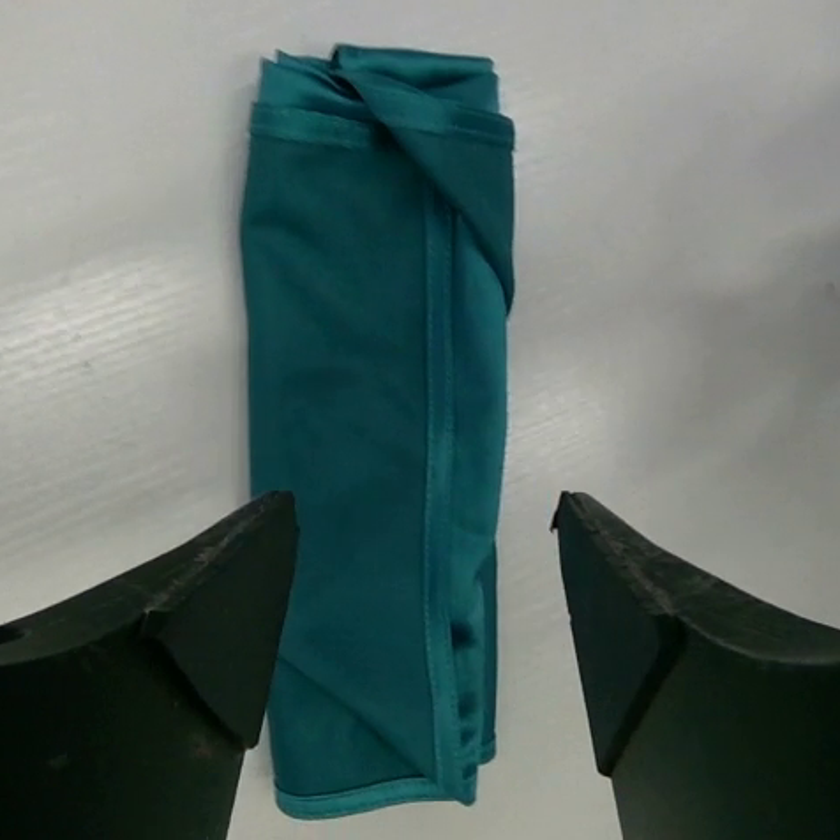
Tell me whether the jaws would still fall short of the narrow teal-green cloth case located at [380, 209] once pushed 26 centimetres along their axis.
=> no
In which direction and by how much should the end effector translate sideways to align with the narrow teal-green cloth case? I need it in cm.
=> left: 1.6
